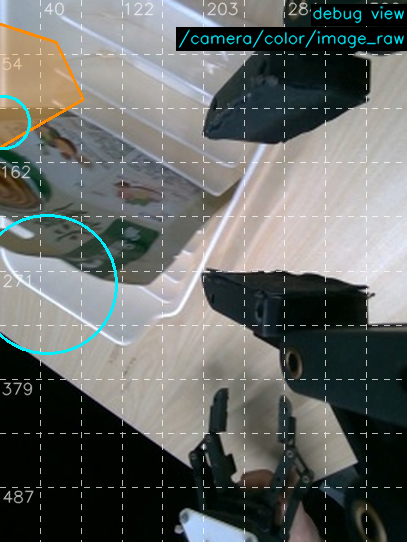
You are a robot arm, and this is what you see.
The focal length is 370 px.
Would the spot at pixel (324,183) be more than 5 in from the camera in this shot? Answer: Yes
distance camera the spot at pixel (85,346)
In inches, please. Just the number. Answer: 19.5
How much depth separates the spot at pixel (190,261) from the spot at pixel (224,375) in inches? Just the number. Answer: 5.2
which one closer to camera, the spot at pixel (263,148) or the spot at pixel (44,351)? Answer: spot at pixel (263,148)
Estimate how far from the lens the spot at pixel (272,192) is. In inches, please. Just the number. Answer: 10.6
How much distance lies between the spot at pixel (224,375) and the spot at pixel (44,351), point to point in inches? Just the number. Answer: 11.3
